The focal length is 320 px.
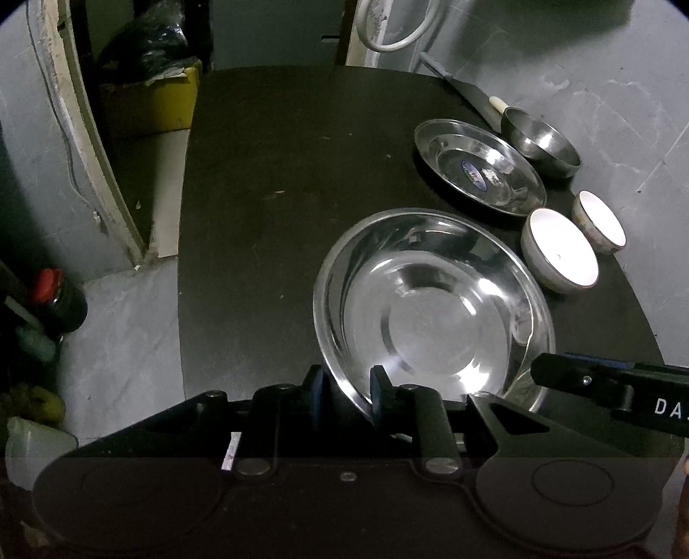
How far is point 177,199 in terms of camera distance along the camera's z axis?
114.7 centimetres

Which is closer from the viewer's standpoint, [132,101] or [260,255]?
[260,255]

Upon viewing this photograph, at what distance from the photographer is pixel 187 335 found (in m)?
0.178

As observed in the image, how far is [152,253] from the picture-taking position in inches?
39.99

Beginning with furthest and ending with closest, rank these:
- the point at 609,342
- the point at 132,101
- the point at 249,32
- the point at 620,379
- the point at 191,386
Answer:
the point at 132,101, the point at 249,32, the point at 609,342, the point at 191,386, the point at 620,379

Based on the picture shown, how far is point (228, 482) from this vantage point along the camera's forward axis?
52 mm

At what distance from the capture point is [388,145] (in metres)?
0.308

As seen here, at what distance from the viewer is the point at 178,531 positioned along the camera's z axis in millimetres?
37

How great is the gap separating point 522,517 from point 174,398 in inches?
38.37

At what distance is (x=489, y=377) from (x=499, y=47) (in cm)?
55.7

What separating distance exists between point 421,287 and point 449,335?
0.038 metres

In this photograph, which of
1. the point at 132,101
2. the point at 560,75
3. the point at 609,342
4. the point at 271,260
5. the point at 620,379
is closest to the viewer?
the point at 620,379

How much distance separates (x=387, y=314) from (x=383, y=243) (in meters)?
0.047

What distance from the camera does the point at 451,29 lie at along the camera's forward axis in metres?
0.474

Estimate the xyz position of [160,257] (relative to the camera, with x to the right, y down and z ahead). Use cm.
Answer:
(-69.4, -14.8, 101.7)

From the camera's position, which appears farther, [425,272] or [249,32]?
[249,32]

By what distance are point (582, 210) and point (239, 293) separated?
35.2 cm

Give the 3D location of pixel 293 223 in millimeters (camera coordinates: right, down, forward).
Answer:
(-44, -56, 233)

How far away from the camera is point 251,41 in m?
0.758

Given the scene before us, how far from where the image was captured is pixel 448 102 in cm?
40.6

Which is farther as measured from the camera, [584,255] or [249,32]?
[249,32]

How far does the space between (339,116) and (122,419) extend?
971 mm

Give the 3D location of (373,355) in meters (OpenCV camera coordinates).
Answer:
(0.013, 0.033, 0.186)
